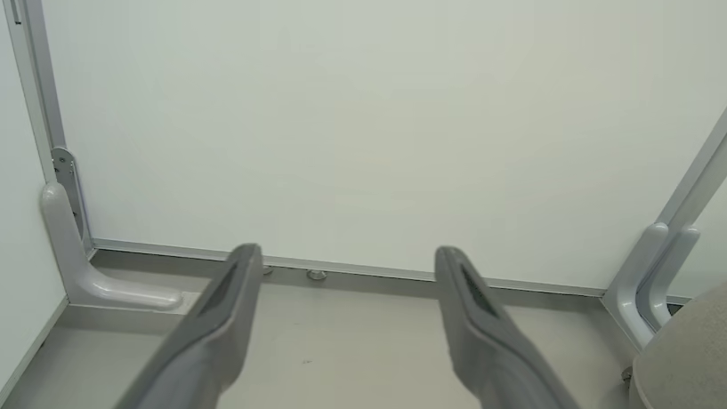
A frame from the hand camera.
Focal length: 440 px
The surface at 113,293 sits 0.593 meters from the camera.
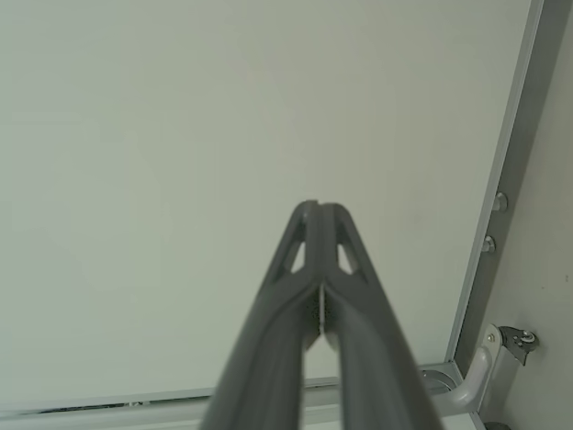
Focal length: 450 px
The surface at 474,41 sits 0.666 meters from the camera.
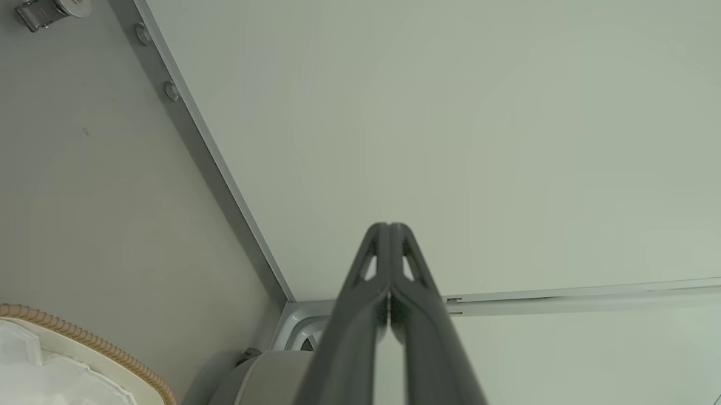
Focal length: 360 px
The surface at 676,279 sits 0.720 meters from the camera.
